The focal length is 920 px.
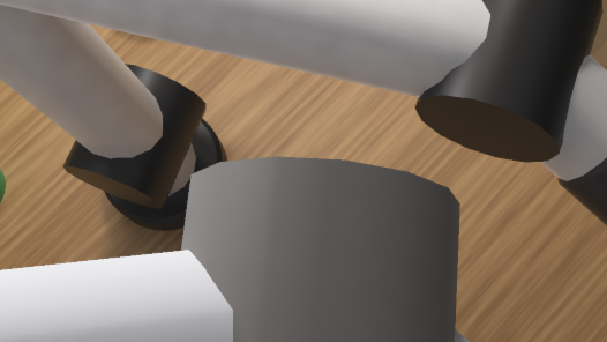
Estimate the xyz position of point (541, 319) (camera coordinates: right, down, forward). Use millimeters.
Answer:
(206, 128, 781)

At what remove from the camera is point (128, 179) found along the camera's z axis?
2.327 feet

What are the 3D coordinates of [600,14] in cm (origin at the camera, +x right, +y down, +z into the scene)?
(16.8, -8.9, 50.5)

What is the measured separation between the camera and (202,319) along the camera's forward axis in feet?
0.872

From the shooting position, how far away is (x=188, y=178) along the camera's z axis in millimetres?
813

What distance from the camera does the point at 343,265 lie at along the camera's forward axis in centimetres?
26.5

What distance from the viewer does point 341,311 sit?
0.261 m

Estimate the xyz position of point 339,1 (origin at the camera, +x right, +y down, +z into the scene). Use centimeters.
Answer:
(1.8, -8.6, 46.2)

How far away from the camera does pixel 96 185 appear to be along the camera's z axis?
76.8 centimetres

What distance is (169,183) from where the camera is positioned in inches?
29.08

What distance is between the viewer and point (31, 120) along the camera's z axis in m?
0.887

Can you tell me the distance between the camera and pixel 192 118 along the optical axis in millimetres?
745
